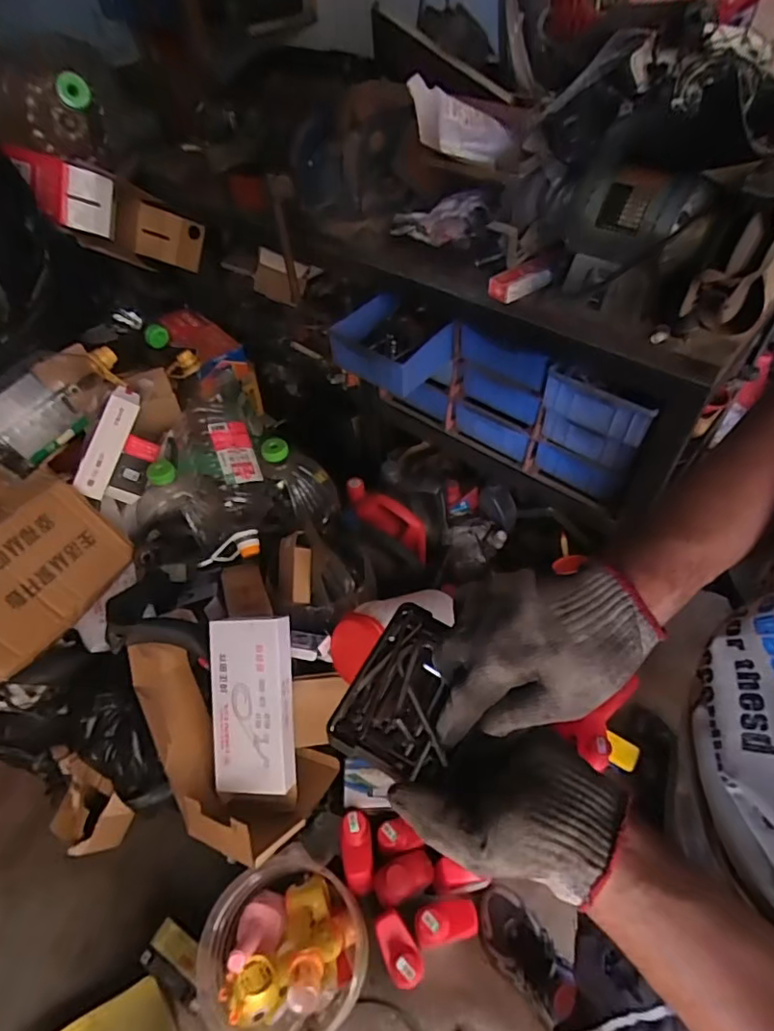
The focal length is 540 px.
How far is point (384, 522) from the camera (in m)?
1.362
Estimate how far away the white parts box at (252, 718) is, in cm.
101.9
